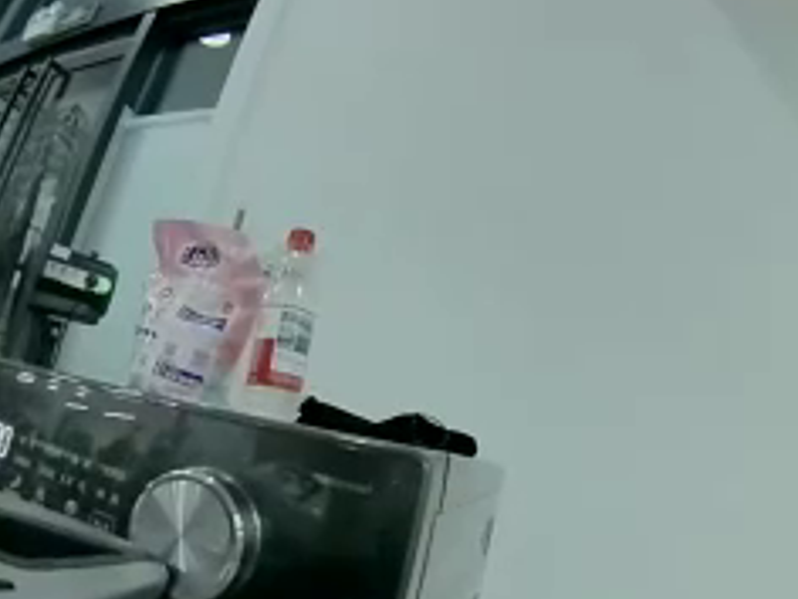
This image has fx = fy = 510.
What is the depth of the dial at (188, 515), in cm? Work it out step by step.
Real size ≈ 6.2 cm
Edges: (161, 478), (236, 583)
Size in the image = sqrt((236 - 161)^2 + (583 - 478)^2) = 129 px
Distance = focal length * real size / size in the image = 510 * 6.2 / 129 = 24.5 cm
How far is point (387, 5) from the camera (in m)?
1.272
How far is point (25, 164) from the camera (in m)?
2.240
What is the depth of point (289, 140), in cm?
127.6
